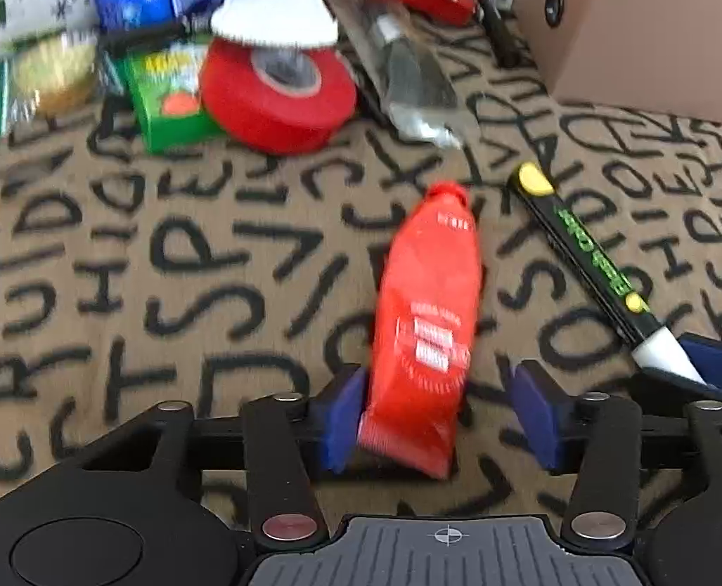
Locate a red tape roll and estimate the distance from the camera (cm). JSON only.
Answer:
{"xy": [279, 95], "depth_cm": 21.1}

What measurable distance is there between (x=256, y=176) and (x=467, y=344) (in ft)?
0.385

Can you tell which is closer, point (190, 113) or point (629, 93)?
point (190, 113)

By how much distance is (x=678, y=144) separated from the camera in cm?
27.3

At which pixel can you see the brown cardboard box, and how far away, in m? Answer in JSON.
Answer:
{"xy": [690, 3], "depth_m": 0.210}

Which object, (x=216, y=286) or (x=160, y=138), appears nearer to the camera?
(x=216, y=286)

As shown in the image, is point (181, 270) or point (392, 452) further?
point (181, 270)

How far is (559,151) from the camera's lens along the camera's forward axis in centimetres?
25.4

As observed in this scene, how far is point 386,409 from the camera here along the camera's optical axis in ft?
0.503

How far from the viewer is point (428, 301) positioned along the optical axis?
166 mm

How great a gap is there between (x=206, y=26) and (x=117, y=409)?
0.628 ft

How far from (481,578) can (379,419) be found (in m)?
0.102

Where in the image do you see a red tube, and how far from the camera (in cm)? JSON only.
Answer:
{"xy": [428, 327], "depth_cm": 16.2}

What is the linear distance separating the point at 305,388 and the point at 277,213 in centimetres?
7.4

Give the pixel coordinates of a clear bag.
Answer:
(409, 74)

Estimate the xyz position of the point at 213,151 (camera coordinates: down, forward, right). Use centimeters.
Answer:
(-6.2, 22.5, -6.8)

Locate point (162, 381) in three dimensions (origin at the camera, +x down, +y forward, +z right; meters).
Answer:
(0.030, 0.169, -0.068)

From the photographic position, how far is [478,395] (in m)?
0.177

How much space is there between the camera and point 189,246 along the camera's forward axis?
0.198 metres

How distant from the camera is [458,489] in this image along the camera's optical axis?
158 millimetres

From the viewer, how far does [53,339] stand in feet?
0.562
